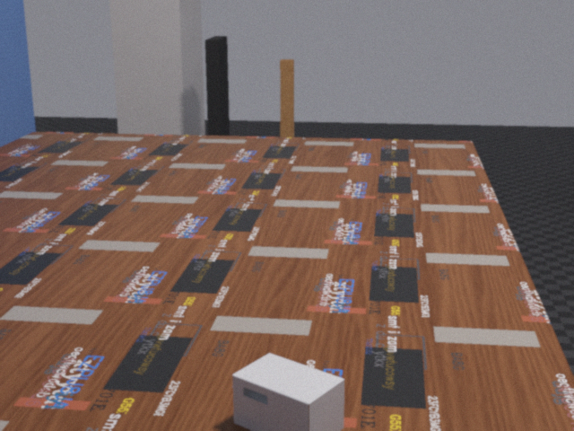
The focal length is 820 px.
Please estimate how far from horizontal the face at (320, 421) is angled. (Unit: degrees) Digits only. 90
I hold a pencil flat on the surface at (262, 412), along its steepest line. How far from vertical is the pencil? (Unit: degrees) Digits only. 0
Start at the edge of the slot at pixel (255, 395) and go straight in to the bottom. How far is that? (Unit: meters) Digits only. 0.007
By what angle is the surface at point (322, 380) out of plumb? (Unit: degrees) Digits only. 90
